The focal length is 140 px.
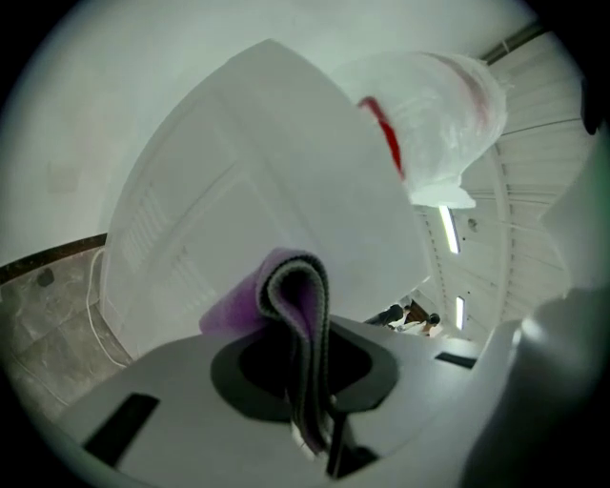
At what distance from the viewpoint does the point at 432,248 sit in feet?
8.56

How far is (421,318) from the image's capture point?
13.171 ft

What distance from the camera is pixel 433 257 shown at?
265.8cm
